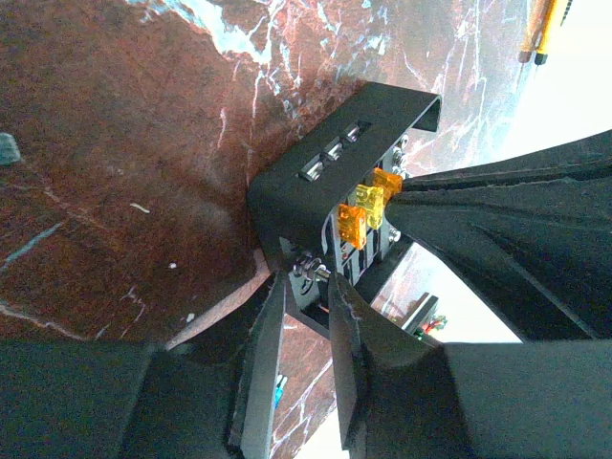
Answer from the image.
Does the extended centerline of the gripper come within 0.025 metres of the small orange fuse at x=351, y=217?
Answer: No.
